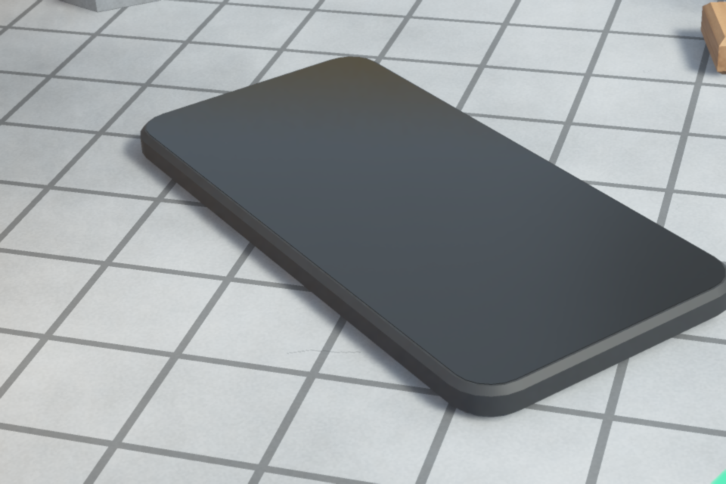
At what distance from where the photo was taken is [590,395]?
0.32 metres

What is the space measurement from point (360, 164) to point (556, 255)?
0.07 meters

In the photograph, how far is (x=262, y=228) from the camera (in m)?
0.37

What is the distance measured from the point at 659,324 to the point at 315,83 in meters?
0.15

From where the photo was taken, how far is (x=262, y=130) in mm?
418

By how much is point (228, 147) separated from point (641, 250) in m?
0.12

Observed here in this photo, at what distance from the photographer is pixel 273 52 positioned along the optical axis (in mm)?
481

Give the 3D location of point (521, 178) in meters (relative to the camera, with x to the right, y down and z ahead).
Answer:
(0.040, -0.016, 0.387)

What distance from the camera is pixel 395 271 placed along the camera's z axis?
353mm

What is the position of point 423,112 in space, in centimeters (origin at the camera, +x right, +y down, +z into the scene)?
(1.7, -3.6, 42.2)

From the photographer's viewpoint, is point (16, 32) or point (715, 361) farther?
point (16, 32)

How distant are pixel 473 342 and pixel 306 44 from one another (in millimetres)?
183

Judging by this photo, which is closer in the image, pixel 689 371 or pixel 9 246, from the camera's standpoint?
pixel 689 371

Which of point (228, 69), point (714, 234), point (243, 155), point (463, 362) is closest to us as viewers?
point (463, 362)

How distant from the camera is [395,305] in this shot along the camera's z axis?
0.34 m

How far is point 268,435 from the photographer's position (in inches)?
12.48

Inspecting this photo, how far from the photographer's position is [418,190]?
38.5 centimetres

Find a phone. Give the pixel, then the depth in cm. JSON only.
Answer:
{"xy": [436, 232], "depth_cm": 36.7}
